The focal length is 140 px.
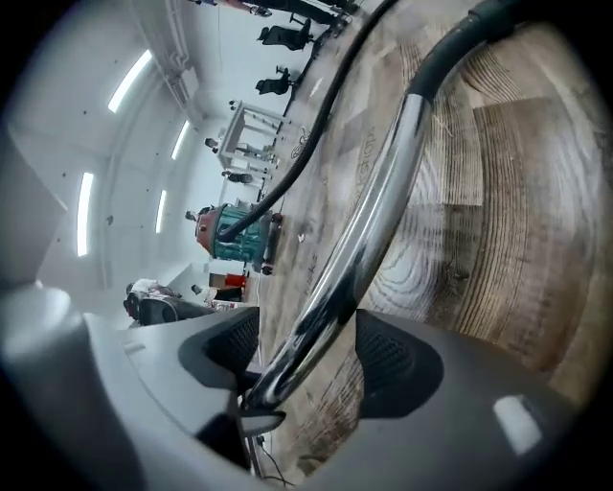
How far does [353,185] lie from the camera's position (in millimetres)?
250

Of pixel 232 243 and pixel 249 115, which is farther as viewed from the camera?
pixel 249 115

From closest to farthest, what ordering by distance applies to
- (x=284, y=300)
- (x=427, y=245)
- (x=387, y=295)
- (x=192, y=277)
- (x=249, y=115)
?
(x=427, y=245)
(x=387, y=295)
(x=284, y=300)
(x=249, y=115)
(x=192, y=277)

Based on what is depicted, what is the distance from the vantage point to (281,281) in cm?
57.9

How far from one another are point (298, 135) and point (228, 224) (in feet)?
2.474

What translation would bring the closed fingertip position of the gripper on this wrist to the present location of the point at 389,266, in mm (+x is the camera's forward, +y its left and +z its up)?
(53, -107, 25)

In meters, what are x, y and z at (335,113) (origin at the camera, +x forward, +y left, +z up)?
(0.379, -0.098, 0.419)

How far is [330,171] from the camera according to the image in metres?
0.347

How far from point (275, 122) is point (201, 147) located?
275.7 cm

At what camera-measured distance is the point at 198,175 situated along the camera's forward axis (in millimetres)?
4163

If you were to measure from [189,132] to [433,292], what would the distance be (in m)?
6.617

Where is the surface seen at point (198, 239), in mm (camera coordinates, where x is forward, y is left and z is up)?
(646, 542, 17)

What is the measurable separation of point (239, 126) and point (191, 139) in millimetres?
4169

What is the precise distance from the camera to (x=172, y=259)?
4202 millimetres

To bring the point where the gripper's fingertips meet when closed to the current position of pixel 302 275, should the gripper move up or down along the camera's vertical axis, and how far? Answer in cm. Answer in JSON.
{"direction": "down", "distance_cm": 3.8}

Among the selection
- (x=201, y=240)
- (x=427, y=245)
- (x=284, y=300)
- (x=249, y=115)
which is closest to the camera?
(x=427, y=245)

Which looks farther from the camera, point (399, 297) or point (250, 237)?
point (250, 237)

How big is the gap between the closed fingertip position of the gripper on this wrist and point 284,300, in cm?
42.2

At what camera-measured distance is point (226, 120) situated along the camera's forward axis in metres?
4.096

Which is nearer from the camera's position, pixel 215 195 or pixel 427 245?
pixel 427 245

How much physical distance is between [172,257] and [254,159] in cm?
513.1

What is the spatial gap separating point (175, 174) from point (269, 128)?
12.072ft

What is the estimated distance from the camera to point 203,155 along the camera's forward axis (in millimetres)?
4082

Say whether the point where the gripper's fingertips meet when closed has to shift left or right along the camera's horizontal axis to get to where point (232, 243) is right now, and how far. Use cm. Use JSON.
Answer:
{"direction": "left", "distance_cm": 35.6}

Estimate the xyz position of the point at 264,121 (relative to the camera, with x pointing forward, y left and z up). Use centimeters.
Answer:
(397.1, 136.1, 406.4)

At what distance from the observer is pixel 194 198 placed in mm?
4265

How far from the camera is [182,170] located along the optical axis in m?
3.882
